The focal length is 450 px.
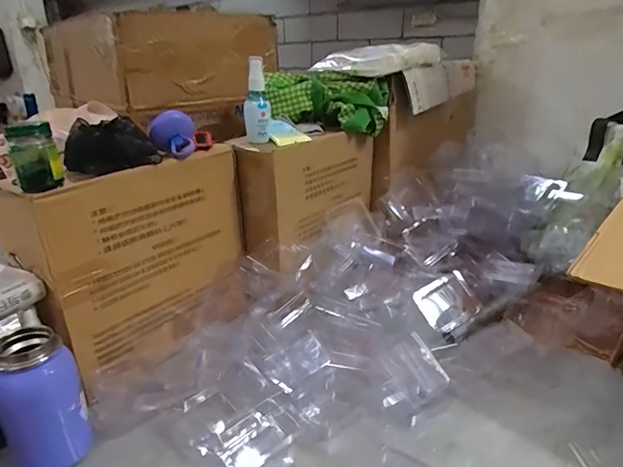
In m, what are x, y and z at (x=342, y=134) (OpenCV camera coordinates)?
(0.052, -0.168, 0.756)

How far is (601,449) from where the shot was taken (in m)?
0.474

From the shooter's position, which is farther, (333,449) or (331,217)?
(331,217)

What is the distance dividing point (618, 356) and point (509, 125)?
0.591m

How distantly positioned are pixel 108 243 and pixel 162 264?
8.5cm

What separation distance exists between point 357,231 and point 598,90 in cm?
55.8

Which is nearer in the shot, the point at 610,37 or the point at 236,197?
the point at 236,197

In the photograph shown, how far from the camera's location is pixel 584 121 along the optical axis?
90.3cm

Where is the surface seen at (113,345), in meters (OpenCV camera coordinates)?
(-0.248, 0.141, 0.559)

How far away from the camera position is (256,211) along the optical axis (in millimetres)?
672

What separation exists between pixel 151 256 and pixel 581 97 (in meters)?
0.869

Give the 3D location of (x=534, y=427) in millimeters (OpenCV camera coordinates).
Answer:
(253, 220, 506)

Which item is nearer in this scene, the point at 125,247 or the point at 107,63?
the point at 125,247

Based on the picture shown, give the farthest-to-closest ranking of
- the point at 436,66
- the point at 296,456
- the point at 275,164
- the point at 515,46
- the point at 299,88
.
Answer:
1. the point at 515,46
2. the point at 436,66
3. the point at 299,88
4. the point at 275,164
5. the point at 296,456

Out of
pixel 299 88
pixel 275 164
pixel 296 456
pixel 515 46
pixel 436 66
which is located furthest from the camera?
pixel 515 46

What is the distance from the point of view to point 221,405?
53.2 cm

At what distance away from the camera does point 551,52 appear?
931mm

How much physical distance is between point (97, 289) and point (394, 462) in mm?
386

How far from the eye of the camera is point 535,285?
75.1 cm

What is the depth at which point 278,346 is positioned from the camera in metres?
0.598

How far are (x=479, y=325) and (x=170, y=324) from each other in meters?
0.452

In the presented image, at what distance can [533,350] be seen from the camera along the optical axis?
1.951 feet

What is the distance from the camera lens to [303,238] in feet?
2.372
